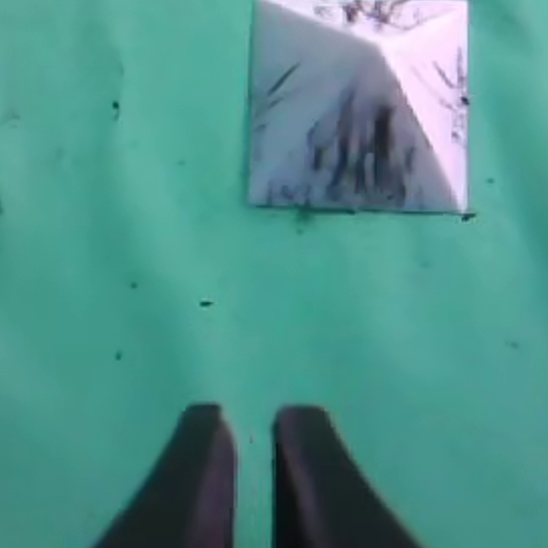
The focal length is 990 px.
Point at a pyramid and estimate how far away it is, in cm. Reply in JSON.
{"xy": [359, 91], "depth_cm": 27.6}
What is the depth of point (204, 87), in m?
0.286
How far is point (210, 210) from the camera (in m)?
0.282
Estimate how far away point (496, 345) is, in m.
0.273
